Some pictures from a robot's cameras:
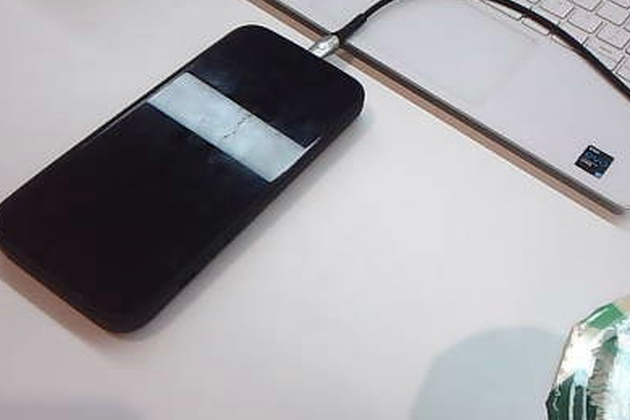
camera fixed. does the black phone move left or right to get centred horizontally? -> right
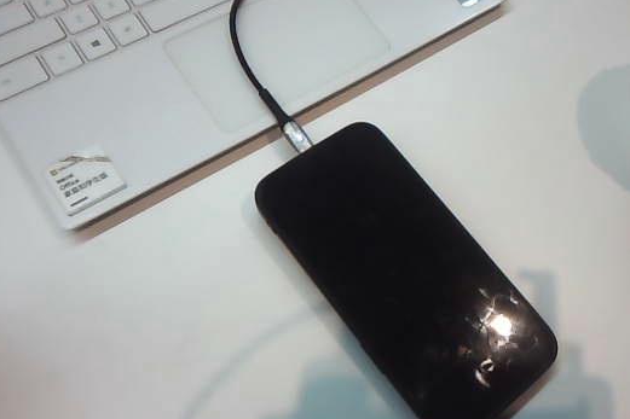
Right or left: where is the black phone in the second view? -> right
